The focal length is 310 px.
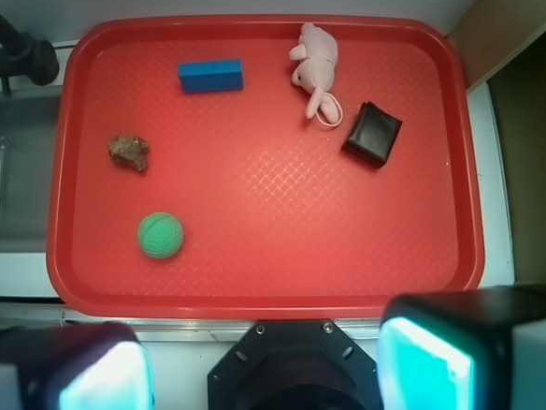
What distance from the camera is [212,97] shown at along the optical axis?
31.0cm

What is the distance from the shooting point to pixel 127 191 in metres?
0.29

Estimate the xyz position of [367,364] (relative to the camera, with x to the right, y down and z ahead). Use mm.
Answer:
(83, 138, 259)

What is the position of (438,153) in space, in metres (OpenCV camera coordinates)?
(0.168, -0.053, 0.310)

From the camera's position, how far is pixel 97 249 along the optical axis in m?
0.29

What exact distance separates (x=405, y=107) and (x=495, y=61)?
0.09 metres

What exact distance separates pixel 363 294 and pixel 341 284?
23 mm

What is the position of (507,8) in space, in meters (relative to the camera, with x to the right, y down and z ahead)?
(0.202, -0.170, 0.245)

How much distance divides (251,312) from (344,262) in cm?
9.8

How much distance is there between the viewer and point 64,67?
1.021 ft

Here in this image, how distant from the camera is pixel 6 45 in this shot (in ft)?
0.85

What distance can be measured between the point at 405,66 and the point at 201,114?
0.713ft

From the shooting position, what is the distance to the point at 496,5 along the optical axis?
257 millimetres

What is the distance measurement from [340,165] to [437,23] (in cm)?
19.3

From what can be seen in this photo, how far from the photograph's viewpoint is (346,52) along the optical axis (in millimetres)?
321

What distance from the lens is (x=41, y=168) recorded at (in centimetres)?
29.8

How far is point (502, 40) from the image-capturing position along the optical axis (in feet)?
0.85

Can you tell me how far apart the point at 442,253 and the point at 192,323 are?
24.9 centimetres
